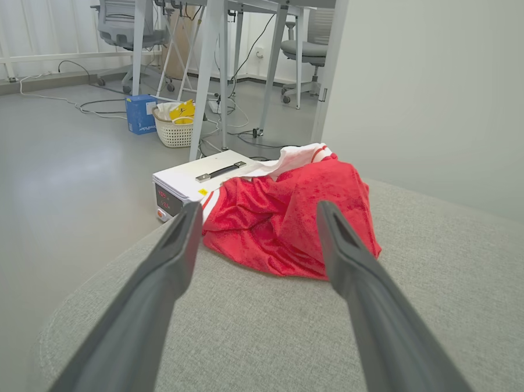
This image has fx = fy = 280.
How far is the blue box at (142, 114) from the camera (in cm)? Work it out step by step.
Physical size ≈ 21.6 cm
Endpoints: (140, 94), (144, 134)
Apparent size = √((144 - 140)² + (134 - 94)²) = 40 px
Distance from the camera = focal length · physical size / apparent size = 280 · 21.6 / 40 = 151.2 cm
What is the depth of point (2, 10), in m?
1.987
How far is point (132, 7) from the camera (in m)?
2.164
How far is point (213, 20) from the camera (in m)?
0.979
